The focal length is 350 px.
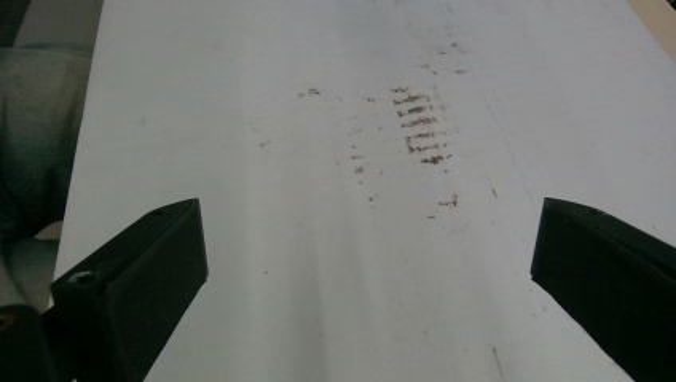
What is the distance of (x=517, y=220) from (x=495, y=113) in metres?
0.090

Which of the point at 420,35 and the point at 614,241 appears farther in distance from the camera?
the point at 420,35

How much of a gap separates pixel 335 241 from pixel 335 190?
0.116 feet

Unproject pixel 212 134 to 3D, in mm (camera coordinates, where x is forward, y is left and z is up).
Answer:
(242, 87, 39)

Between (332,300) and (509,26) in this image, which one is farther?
(509,26)

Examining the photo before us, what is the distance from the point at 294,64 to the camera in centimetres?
27.7

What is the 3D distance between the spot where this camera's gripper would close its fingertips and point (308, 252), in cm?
10.7

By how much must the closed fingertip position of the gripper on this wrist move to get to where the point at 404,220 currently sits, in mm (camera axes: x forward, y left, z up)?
(114, -35, -13)

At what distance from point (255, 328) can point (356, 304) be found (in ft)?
0.189

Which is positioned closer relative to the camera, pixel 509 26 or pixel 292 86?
pixel 292 86

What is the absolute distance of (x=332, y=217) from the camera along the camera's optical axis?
22.3 cm

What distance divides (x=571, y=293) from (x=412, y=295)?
0.129 metres

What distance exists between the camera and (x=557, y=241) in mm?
85

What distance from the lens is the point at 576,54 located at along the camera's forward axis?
31.3 cm

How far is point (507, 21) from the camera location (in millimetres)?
325

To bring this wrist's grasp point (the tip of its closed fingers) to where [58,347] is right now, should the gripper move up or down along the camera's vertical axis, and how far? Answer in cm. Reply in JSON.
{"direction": "down", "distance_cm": 2.0}

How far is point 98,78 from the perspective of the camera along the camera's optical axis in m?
0.254

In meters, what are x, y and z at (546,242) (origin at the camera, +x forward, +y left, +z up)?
(0.089, -0.054, -0.014)

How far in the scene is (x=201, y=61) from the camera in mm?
270

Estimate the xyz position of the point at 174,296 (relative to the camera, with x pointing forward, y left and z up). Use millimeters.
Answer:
(78, 37, -24)

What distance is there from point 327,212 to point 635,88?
0.972ft

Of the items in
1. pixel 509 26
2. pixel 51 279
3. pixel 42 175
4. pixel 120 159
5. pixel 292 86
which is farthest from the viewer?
pixel 42 175

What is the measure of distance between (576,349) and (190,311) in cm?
22.1

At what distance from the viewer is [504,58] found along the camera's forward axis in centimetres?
30.2

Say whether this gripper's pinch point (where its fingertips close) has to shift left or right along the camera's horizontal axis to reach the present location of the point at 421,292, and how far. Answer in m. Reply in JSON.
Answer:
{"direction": "right", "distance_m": 0.041}

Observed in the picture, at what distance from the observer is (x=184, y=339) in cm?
18.5

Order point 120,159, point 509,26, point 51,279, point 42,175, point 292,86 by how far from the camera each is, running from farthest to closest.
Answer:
point 42,175, point 509,26, point 51,279, point 292,86, point 120,159
